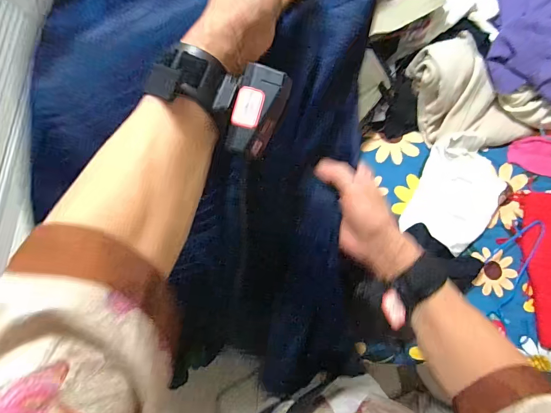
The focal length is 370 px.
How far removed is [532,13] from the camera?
747 mm

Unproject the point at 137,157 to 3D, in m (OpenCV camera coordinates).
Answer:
(-0.086, -0.032, 0.253)

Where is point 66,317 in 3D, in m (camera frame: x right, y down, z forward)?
(-0.101, 0.055, 0.200)

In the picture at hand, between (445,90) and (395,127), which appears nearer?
(445,90)

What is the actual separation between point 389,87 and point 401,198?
0.862 ft

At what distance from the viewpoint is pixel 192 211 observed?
281 mm

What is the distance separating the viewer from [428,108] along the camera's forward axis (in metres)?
0.83

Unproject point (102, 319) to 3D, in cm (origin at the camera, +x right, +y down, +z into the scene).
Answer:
(-8.8, 5.9, 20.9)

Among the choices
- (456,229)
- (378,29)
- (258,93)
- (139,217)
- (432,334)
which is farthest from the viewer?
(456,229)

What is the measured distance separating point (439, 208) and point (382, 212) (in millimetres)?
544

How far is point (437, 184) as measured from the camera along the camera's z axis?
33.01 inches

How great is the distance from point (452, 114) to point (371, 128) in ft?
0.64

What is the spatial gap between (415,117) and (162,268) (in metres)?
0.79

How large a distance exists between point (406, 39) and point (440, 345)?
2.365ft

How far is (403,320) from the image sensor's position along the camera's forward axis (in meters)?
0.33

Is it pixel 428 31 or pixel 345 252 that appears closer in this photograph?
pixel 345 252

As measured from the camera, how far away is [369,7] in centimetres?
33.2

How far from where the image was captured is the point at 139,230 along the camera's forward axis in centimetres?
24.2

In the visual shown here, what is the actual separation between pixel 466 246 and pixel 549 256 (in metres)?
0.20

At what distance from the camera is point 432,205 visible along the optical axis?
83.0 cm

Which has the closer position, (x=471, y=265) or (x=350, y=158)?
(x=350, y=158)

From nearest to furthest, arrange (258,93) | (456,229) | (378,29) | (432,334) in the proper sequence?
1. (258,93)
2. (432,334)
3. (378,29)
4. (456,229)

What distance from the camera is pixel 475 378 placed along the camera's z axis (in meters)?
0.32
